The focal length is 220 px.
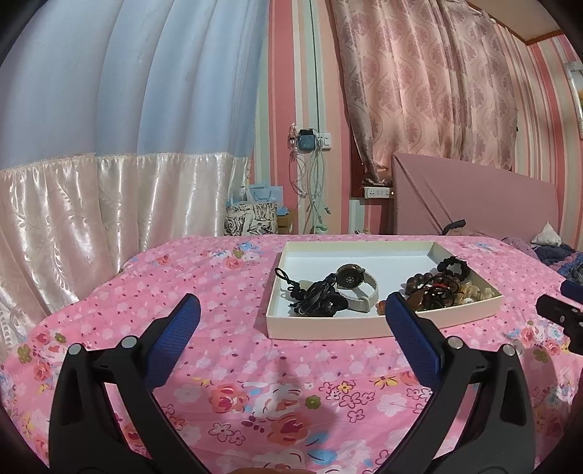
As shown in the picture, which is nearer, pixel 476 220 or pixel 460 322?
pixel 460 322

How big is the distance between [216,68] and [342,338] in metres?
0.804

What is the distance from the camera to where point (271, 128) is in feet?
3.775

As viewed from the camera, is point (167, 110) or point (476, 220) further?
point (476, 220)

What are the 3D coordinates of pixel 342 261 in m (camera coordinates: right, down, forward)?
(0.099, 0.058, 0.427)

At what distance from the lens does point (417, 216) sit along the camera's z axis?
42.08 inches

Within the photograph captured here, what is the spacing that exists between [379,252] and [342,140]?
0.884m

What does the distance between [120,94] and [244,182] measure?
0.967m

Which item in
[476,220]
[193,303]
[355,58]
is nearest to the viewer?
[193,303]

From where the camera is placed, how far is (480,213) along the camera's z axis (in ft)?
3.393

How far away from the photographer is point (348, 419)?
0.420ft

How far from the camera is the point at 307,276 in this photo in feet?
1.236

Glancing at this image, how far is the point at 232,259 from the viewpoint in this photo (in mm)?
419

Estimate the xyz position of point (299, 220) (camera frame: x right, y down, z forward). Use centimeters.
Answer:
(4.9, -6.7, 127.1)

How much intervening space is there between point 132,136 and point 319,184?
3.241 ft

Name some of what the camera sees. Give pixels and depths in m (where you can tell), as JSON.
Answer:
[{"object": "black bracelet", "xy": [454, 266]}, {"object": "pale strap", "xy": [373, 291]}, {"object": "shallow white tray", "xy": [364, 330], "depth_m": 0.219}]

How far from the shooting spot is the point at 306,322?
8.68 inches

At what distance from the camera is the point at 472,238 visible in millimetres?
515
